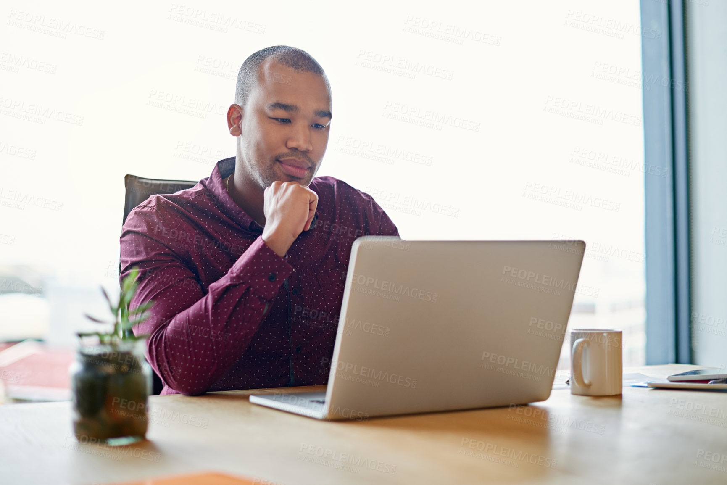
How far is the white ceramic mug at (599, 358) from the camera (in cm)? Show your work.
Edge pixels: (596, 329), (596, 395)
Physical span ≈ 10.9 cm
Span in the image = 395 - 329 = 66 px
Focal length ≈ 620 px
Depth = focal length * physical span / span in the image = 620 * 10.9 / 66 = 102.4 cm
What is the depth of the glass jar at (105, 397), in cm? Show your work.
Edge pixels: (111, 342), (111, 444)
Physical span ≈ 10.9 cm
Span in the image = 444 - 342 = 102 px
Depth = focal length * physical span / span in the image = 620 * 10.9 / 102 = 66.3 cm
